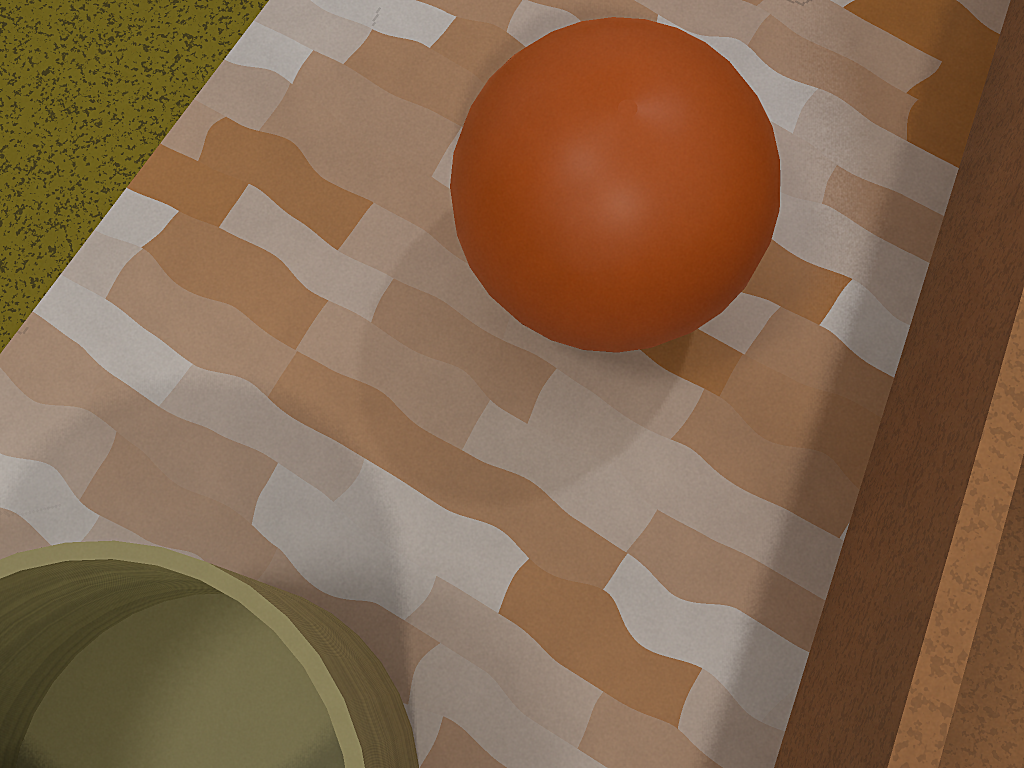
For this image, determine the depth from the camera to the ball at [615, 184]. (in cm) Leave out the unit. 20.8
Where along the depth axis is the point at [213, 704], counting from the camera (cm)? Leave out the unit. 24.7
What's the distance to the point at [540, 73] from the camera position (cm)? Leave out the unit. 21.7
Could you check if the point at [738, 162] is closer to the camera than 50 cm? Yes.
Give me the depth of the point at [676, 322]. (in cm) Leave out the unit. 22.8
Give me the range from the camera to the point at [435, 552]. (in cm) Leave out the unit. 25.8
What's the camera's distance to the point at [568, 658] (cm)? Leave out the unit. 25.2
